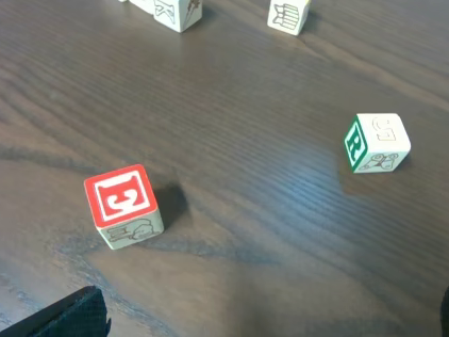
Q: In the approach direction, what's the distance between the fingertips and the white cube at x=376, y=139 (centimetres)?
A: 14 cm.
